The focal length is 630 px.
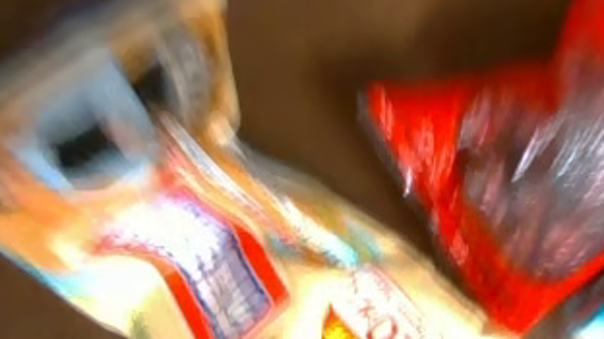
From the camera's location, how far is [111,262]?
22.3 cm

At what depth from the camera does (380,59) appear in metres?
0.243

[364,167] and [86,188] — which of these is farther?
[364,167]

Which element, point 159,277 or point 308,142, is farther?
point 308,142

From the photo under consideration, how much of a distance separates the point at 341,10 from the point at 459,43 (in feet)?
0.157

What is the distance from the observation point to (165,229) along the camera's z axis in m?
0.215

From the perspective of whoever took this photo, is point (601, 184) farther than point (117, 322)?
No

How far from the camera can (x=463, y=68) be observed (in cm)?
23.7

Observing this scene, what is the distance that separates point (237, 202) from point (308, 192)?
2.4 centimetres

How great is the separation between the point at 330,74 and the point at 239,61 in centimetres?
3.6

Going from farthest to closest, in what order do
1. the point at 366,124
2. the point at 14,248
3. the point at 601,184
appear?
the point at 366,124 → the point at 14,248 → the point at 601,184

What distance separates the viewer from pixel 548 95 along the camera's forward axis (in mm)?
195

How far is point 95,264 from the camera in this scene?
0.224 m

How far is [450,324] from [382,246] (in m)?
0.033

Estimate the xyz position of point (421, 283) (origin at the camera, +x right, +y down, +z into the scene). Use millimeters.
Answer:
(39, 38, 204)

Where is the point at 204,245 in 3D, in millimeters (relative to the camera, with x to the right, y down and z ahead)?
(-30, 24, 214)

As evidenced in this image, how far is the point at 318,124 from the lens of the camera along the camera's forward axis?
0.248m

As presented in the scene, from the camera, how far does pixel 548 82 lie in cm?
19.6

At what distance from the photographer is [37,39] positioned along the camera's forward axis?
0.879ft

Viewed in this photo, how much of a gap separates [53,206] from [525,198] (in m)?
0.149

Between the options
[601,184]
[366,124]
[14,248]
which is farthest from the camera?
[366,124]

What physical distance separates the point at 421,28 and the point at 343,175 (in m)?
0.065

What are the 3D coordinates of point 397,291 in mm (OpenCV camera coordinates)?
(31, 39, 199)
